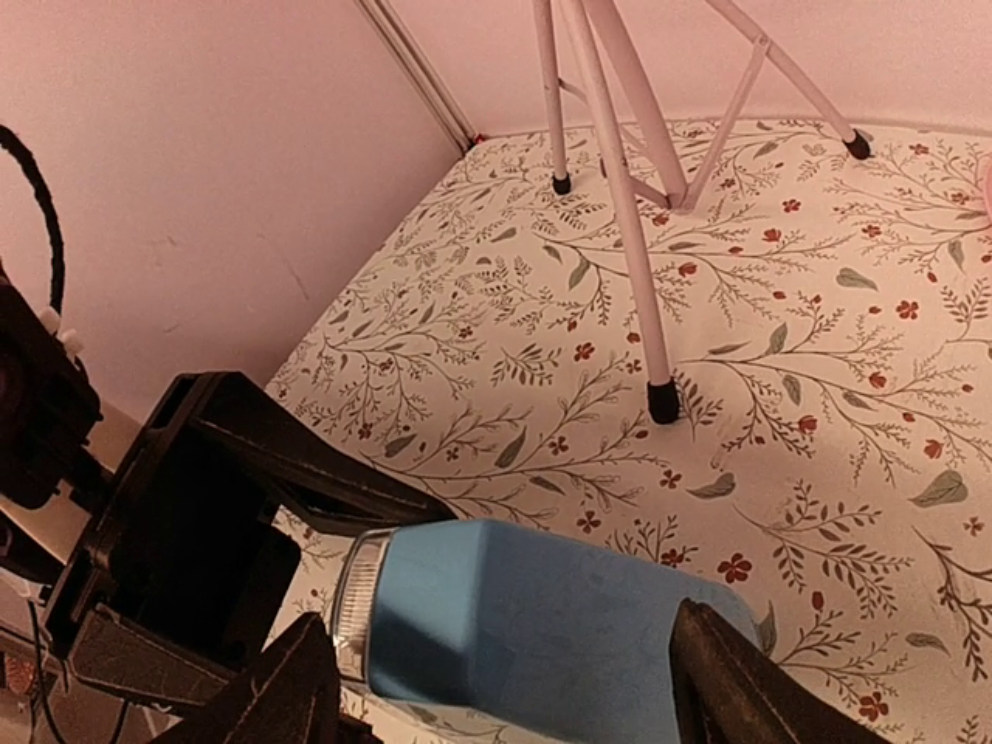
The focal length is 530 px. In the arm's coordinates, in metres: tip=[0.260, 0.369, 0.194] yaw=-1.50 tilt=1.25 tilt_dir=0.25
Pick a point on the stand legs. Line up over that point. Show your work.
Stand legs: at (620, 202)
Spot straight below the gripper: (505, 639)
Offset right in the picture ≈ 0.045 m
Offset up in the picture ≈ 0.225 m
Picture right, in the arm's axes = (cos(yaw), sin(yaw)) = (cos(-1.50), sin(-1.50)) = (0.071, -0.997)
Picture up, in the arm's axes = (-sin(yaw), cos(yaw)) = (0.997, 0.071)
Move = offset right × picture right + offset up × picture up = 0.045 × (0.071, -0.997) + 0.225 × (0.997, 0.071) = (0.228, -0.029) m
Goal = tip + move = (0.260, 0.369) + (0.228, -0.029) = (0.488, 0.340) m
Length of the move = √(0.228² + (-0.029)²) = 0.230 m
Lined up before moving (within 0.02 m)? 0.230 ≥ 0.02, so no
